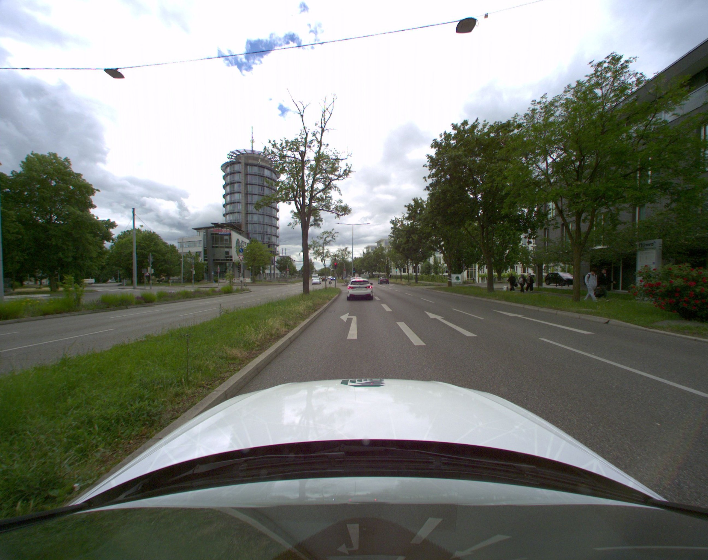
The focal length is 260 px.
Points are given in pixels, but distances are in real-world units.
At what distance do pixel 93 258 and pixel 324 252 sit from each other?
93.4ft

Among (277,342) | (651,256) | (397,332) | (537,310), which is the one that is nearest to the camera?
(277,342)

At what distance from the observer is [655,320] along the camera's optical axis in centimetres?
744

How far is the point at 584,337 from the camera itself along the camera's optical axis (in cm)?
623

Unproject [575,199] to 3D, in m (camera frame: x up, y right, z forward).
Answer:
(2.74, 7.60, 9.30)

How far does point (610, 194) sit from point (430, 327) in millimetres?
7815

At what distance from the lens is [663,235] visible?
13490 mm

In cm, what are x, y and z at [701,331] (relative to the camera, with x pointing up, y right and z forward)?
(-127, 828, 640)

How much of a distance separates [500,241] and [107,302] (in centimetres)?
4340

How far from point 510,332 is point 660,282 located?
4894 mm

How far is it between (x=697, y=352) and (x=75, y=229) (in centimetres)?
4437

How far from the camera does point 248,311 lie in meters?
9.43

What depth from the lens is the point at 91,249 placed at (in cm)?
2844

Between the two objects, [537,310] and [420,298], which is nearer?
[537,310]

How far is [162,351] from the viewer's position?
4.53 metres

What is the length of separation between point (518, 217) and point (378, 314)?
11299 millimetres

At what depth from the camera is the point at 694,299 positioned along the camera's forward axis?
700 cm

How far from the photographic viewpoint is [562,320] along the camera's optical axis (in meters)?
8.62

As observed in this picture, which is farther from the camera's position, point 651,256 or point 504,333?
point 651,256

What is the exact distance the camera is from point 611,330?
6892mm

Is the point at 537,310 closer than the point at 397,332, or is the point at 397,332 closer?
the point at 397,332

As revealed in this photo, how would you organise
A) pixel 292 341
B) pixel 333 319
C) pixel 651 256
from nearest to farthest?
pixel 292 341
pixel 333 319
pixel 651 256

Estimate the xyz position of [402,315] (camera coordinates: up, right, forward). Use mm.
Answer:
(-1435, 1704, 10414)
